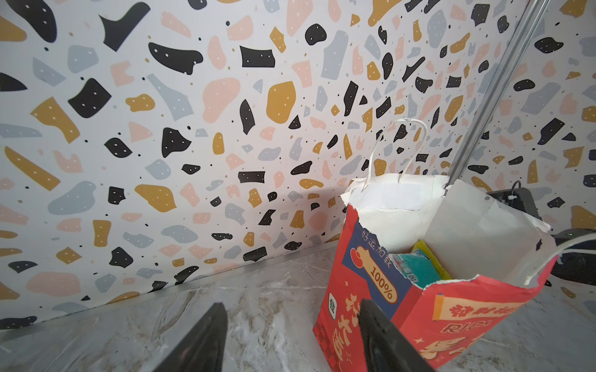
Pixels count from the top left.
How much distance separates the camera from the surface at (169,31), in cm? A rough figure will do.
About 26 cm.

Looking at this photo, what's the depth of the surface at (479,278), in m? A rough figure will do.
About 0.17 m.

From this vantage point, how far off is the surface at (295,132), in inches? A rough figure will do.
About 16 in.

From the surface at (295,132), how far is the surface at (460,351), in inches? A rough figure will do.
About 15 in.

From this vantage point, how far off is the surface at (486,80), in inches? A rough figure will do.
About 22 in.

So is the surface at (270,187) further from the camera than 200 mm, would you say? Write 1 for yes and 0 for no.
1

